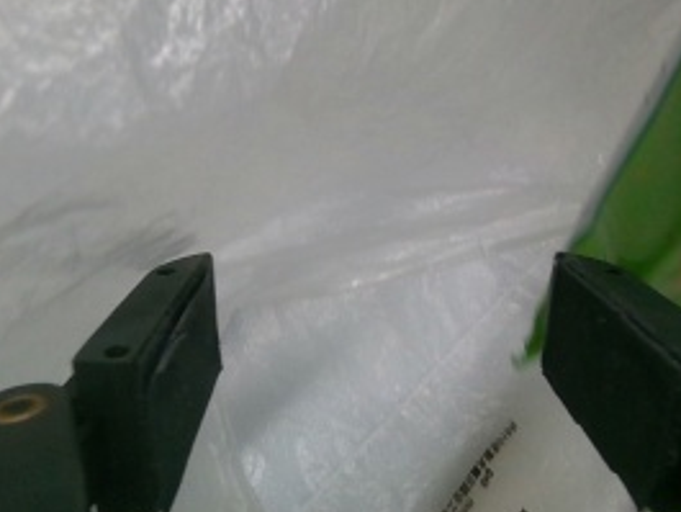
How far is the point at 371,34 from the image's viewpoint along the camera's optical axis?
25.7 cm

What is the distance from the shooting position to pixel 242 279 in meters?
0.186

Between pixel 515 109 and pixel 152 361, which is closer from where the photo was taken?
pixel 152 361

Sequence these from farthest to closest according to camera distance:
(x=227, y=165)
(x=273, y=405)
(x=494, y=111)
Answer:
(x=494, y=111), (x=227, y=165), (x=273, y=405)

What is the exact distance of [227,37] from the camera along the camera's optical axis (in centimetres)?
23.0

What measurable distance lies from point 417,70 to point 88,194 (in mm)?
154

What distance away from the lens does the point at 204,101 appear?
212 mm

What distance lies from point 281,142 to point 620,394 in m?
0.162

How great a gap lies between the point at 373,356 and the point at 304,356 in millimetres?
24

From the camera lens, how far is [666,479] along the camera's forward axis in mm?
70

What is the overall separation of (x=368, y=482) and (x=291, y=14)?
7.64 inches

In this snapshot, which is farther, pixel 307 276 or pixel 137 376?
pixel 307 276

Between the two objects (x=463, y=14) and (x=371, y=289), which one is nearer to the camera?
(x=371, y=289)

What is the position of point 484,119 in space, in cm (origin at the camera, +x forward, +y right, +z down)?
(25.7, 6.6, -6.2)

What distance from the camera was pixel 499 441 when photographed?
0.191 metres

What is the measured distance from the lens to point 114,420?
0.071 m

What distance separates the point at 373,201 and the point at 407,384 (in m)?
0.070

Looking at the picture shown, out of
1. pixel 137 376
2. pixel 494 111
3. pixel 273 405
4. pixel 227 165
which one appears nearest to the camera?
pixel 137 376

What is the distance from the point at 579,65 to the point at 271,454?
0.253 meters

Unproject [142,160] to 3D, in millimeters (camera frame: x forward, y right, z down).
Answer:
(193, -69, -33)

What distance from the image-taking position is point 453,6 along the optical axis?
284 millimetres

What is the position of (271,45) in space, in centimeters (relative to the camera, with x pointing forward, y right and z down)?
(23.5, -2.9, -8.9)

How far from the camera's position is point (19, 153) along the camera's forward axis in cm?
18.0
